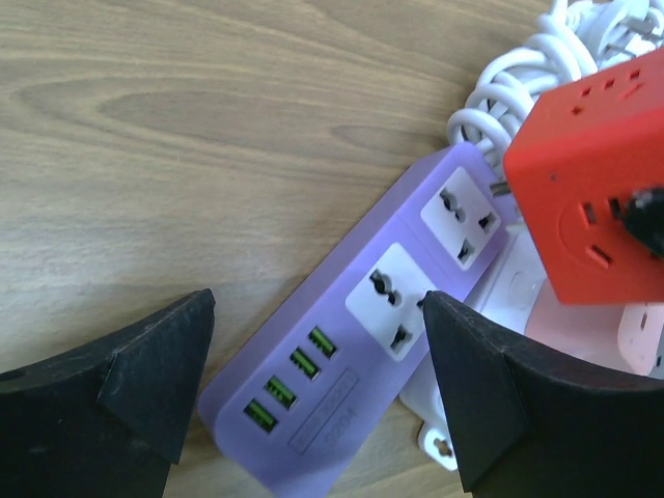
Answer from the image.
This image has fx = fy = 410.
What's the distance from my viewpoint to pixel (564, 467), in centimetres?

It's roughly 6.6 centimetres from the lens.

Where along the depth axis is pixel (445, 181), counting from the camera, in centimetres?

The camera is 16.9 centimetres from pixel (445, 181).

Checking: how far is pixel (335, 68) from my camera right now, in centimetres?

It's about 19.4 centimetres away.

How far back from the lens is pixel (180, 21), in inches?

I'd estimate 6.4 inches.

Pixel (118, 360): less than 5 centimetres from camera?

Nope

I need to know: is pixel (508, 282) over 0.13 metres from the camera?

Yep

